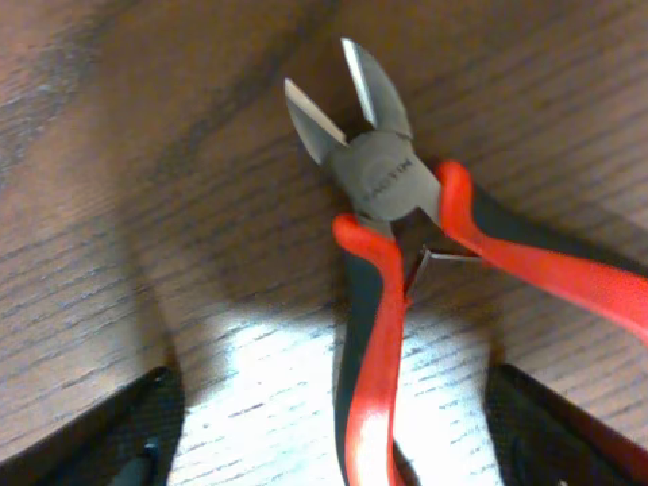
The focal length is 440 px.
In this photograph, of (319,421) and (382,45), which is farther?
(319,421)

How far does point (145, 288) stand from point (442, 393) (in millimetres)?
67

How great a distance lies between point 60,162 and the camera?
82 millimetres

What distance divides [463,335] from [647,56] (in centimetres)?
6.1

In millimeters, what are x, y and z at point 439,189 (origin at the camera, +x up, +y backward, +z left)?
(9, -72, -19)

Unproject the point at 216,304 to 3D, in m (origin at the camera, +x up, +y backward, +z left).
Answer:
(-0.013, -0.090, 0.022)

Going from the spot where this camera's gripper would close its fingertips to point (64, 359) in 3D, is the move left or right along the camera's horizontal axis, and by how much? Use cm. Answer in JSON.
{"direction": "left", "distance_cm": 5.7}

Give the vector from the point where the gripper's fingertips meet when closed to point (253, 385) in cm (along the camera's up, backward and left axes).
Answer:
(0.3, -0.1, 1.6)

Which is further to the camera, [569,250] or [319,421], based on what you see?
[319,421]

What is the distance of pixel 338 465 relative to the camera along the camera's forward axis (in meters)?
0.103

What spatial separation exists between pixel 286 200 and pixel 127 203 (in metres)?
0.031

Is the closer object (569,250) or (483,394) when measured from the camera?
(569,250)

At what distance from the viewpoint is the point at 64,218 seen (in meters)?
0.085

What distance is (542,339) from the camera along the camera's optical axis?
0.092 metres

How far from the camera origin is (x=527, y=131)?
7.8 centimetres

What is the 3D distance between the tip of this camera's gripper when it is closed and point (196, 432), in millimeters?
32

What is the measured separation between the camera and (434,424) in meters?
0.099

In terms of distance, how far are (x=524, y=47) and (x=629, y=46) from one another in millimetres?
18

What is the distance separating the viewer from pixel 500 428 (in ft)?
0.278

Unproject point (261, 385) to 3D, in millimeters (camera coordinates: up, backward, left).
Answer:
(-31, -96, 14)

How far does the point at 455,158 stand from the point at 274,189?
34 mm

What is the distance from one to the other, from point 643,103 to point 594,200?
0.018 m

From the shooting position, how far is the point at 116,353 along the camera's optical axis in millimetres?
94

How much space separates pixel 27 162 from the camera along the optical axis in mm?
82
